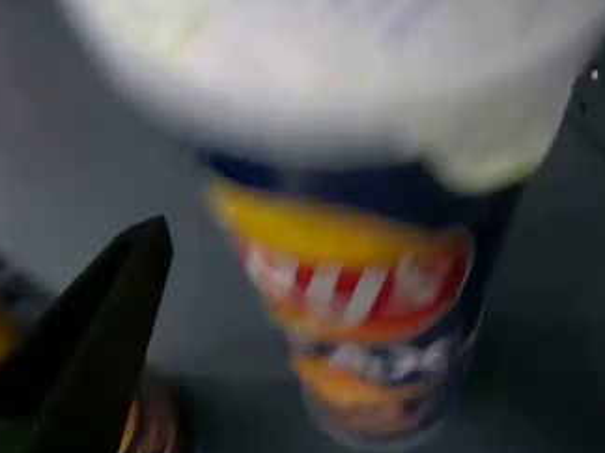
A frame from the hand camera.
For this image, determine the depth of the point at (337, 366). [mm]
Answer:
145 millimeters, roughly.
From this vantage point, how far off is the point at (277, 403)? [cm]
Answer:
25.2 centimeters, roughly.
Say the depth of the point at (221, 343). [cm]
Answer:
Around 26.9 centimeters.
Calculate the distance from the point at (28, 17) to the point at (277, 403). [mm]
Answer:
Somewhere around 287 millimeters.
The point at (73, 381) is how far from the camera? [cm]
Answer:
Roughly 8.5 centimeters.
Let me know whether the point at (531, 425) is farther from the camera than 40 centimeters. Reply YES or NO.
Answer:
NO.
